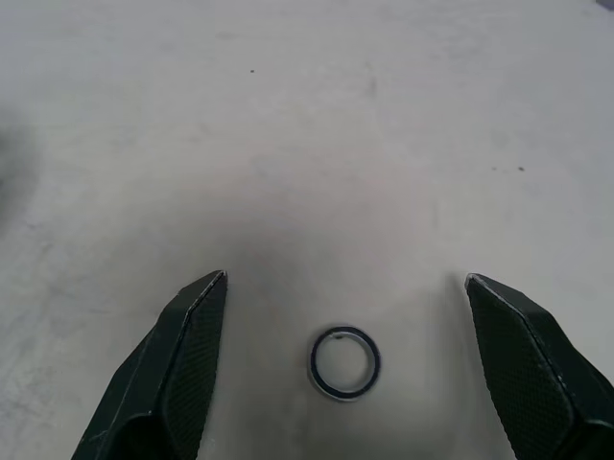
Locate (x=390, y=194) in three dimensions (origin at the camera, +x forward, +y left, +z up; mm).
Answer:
(133, -31, 12)

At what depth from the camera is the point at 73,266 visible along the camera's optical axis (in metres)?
0.11

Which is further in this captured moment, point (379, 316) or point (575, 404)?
point (379, 316)

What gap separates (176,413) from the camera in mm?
67

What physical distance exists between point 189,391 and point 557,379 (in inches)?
2.65

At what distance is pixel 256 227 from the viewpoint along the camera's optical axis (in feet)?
0.40

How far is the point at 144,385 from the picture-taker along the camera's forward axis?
0.07 m

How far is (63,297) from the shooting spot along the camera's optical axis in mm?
107

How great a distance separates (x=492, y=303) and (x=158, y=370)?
0.07 m

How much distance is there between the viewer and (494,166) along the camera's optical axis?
0.470 feet

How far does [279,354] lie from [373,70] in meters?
0.13

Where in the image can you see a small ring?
(344, 363)

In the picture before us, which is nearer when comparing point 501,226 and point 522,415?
point 522,415

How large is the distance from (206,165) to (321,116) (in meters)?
0.05

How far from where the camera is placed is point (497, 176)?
14.0 centimetres

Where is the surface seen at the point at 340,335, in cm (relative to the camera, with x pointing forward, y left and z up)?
(10.4, -1.0, -2.9)

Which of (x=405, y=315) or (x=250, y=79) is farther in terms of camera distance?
(x=250, y=79)

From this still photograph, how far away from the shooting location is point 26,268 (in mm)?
110
